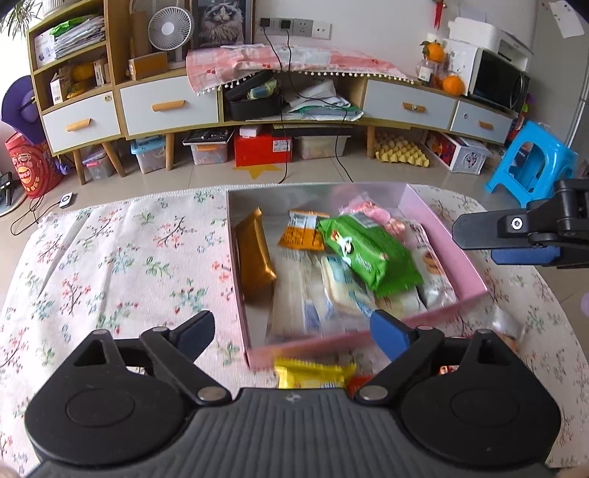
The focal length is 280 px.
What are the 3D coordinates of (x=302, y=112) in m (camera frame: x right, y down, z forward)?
(0.036, -0.501, 0.907)

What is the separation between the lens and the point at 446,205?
406 millimetres

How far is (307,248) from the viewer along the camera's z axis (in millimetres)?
288

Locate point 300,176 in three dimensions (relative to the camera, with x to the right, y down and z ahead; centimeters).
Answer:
(3.3, -27.7, 100.7)

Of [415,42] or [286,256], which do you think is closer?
[286,256]

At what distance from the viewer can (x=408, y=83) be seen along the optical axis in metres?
0.867

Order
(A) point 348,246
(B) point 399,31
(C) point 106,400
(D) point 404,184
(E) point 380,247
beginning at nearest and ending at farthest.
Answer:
(C) point 106,400 → (E) point 380,247 → (A) point 348,246 → (D) point 404,184 → (B) point 399,31

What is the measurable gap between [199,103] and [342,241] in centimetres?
83.7

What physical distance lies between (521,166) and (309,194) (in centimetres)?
150.9

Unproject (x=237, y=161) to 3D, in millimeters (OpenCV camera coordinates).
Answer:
(-213, -346, 1019)

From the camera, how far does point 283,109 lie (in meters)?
0.919

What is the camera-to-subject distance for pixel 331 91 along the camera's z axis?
92.5cm

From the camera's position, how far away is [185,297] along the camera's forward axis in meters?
0.253

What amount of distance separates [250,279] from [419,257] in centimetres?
18.2

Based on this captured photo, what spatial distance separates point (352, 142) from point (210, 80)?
2.441 ft

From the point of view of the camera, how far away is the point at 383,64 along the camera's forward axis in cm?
85.8

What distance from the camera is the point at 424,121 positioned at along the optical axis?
101.0 centimetres

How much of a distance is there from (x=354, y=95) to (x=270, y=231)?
2.997 feet

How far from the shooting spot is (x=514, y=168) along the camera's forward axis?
1089 millimetres

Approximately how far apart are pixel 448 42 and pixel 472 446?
1.509 metres

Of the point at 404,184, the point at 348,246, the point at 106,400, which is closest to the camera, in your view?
the point at 106,400

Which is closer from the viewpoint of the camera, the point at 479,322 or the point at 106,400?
the point at 106,400

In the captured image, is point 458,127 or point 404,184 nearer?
point 404,184
